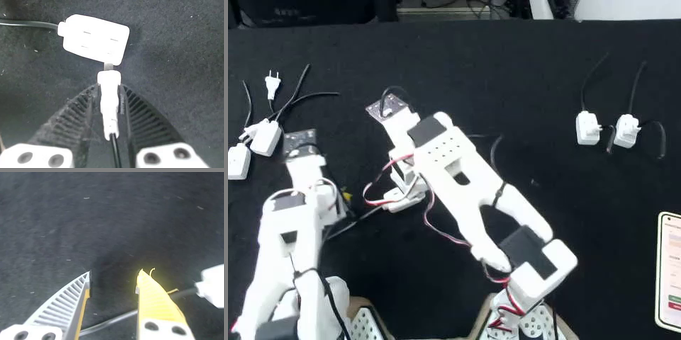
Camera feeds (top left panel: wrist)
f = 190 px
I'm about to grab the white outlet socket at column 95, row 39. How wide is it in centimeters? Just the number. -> 3.3
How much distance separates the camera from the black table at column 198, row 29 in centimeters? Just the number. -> 15.7
